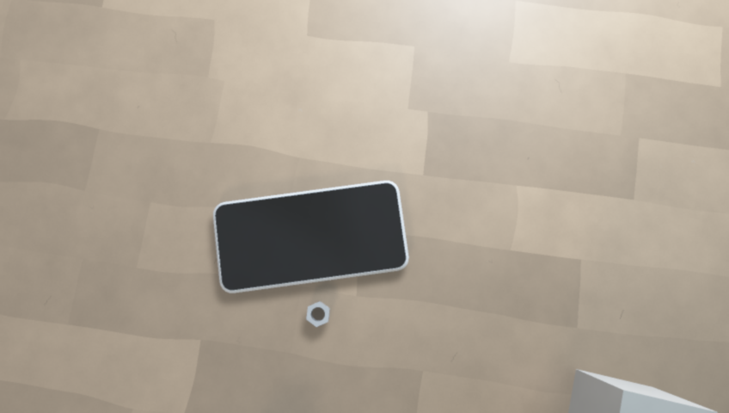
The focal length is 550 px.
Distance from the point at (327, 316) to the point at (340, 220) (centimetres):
7.1
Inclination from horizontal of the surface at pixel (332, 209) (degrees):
0
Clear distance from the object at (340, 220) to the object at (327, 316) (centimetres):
1.5
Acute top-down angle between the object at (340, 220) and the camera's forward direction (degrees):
84
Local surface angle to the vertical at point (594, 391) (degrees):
0
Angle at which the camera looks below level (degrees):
83
